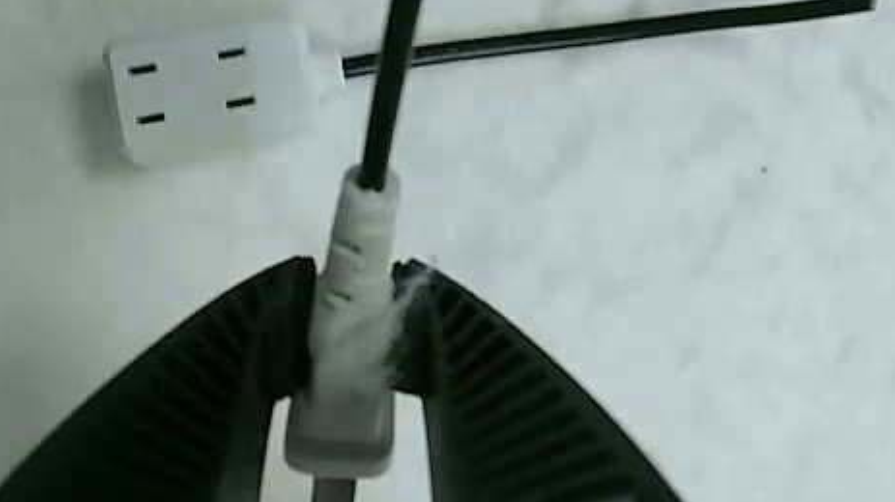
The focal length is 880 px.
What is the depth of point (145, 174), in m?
0.227
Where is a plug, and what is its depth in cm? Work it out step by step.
Position in the image: (232, 89)
Edge pixels: (115, 107), (340, 68)
Apparent size = sqrt((340 - 115)^2 + (107 - 68)^2) = 228 px
Real size: about 5.9 cm
Distance from the camera = focal length * real size / apparent size = 880 * 5.9 / 228 = 22.8 cm
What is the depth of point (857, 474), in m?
0.216
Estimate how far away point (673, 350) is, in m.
0.220
